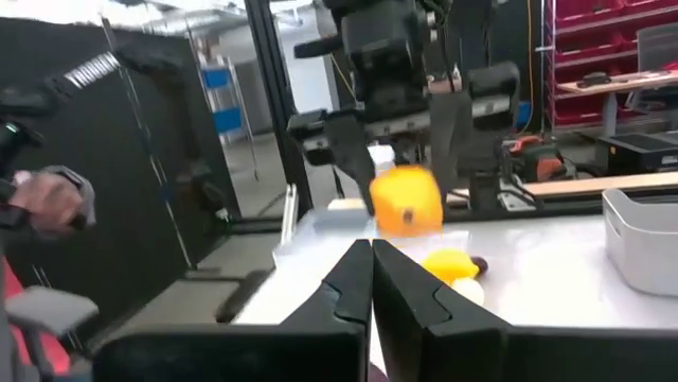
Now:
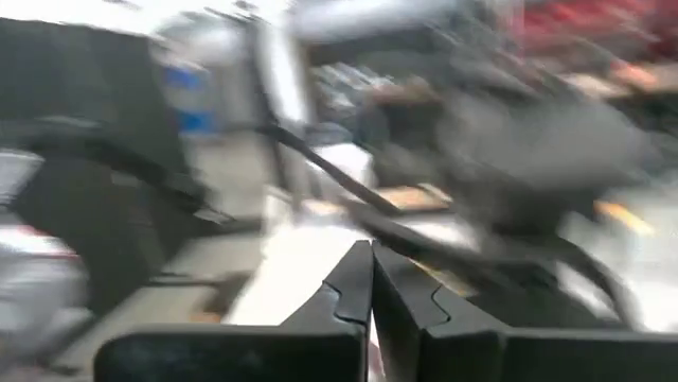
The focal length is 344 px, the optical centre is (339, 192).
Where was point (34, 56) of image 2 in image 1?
[86, 58]
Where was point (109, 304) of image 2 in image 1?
[146, 295]
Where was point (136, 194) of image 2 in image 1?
[174, 190]
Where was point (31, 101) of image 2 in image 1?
[81, 100]
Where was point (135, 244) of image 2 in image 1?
[171, 239]
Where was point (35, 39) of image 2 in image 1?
[87, 42]
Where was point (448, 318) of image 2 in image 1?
on the gripper
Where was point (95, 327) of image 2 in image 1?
[132, 317]
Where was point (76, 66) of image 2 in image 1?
[123, 67]
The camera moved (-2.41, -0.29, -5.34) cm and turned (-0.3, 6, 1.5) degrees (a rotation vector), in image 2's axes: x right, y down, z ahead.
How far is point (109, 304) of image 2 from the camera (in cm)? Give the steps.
Match in image 1: (146, 295)
Lens distortion: small
Corrected for the turn = (146, 295) rotated by (0.3, -6, -1.5) degrees = (99, 306)
Parallax in x = 99 − 109 = -10 px
Pixels from centre = 99 − 339 = -240 px
Depth = (focal length × move right − pixels from centre × move ahead) ÷ parallax = (344 × (-2.41) − (-240) × (-5.34)) ÷ (-10) = (-829.04 − 1281.6) ÷ (-10) = -2110.64 ÷ (-10) = 211.1 cm
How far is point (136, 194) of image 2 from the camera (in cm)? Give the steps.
Match in image 1: (174, 190)
Lens distortion: small
Corrected for the turn = (174, 190) rotated by (0.3, -6, -1.5) degrees = (127, 193)
Parallax in x = 127 − 136 = -9 px, too small to triangulate
Depth ≈ 238.3 cm
